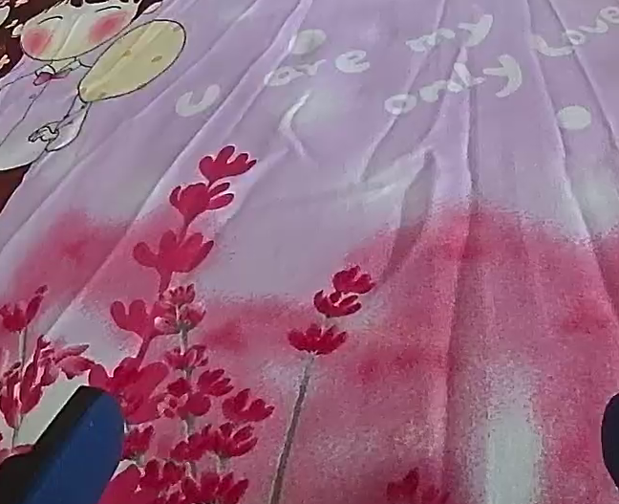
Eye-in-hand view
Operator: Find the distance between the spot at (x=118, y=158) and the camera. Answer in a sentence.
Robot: Looking through the camera, the spot at (x=118, y=158) is about 9.6 in away.
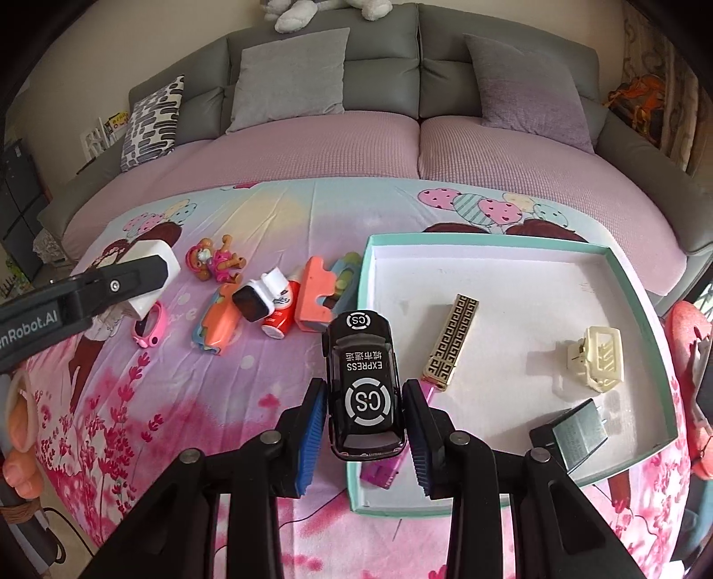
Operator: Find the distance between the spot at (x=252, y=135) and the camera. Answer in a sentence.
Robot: Looking through the camera, the spot at (x=252, y=135) is about 24.1 in away.
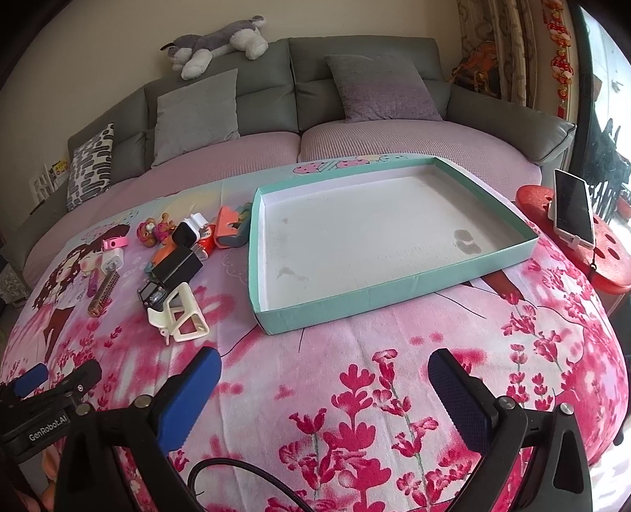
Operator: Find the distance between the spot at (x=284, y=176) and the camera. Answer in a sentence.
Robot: Looking through the camera, the spot at (x=284, y=176) is about 17.7 in away.
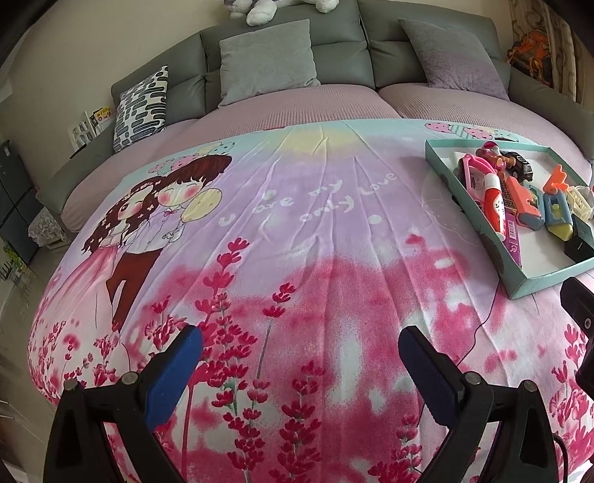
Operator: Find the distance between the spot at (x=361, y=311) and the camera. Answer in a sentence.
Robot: Looking through the camera, the spot at (x=361, y=311) is about 6.2 in away.
